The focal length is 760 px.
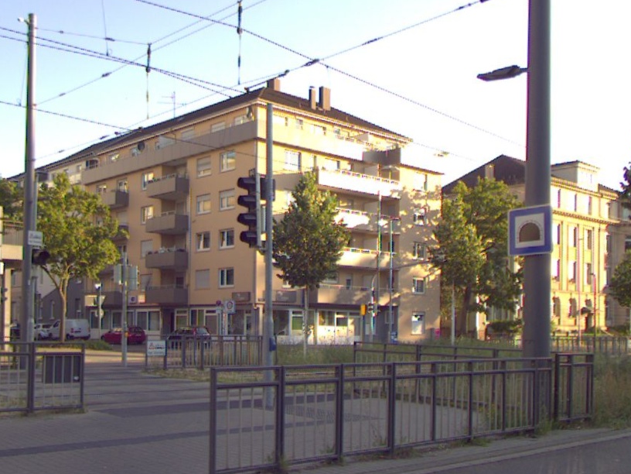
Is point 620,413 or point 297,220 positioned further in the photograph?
point 297,220

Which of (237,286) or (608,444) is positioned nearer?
(608,444)

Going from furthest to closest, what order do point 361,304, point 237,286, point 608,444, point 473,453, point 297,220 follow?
1. point 237,286
2. point 361,304
3. point 297,220
4. point 608,444
5. point 473,453

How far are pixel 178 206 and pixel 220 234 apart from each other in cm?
727

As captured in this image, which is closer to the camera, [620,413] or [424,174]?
[620,413]

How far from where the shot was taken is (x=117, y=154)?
69.3 meters

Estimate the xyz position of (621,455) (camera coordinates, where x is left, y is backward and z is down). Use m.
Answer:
(-3.25, -8.47, 2.27)

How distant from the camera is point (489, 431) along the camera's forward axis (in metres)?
9.68

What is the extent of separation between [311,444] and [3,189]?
38.6m

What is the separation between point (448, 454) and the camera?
320 inches

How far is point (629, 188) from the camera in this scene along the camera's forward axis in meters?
19.4

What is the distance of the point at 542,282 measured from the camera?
82555mm

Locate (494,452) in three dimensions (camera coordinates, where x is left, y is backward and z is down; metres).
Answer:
(-1.90, -8.27, 2.23)

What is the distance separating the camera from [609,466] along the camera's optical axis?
790 centimetres

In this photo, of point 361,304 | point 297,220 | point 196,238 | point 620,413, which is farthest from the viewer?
point 196,238

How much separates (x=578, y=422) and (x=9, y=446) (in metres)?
7.50

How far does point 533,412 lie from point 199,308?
44017 millimetres

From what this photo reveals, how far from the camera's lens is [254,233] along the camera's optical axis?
11707mm

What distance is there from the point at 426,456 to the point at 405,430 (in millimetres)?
1617

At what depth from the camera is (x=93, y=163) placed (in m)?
71.7

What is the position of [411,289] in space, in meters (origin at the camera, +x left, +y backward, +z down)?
(-7.69, -64.08, 4.23)

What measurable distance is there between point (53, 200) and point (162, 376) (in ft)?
90.0

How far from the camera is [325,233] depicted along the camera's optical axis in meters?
26.4
